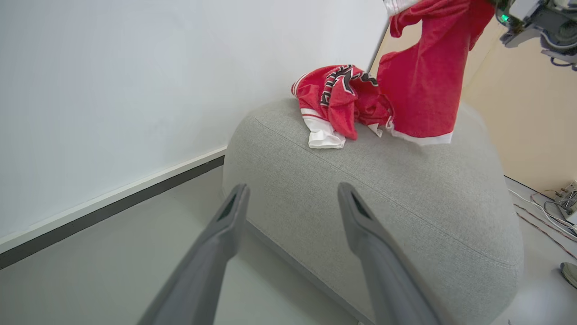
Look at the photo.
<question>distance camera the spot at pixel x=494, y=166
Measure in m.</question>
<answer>0.433</answer>
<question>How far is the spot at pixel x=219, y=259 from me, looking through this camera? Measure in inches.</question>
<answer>3.0</answer>
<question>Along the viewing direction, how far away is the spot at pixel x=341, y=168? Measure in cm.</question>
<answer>35.8</answer>
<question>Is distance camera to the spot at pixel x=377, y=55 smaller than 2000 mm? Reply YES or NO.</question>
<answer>YES</answer>
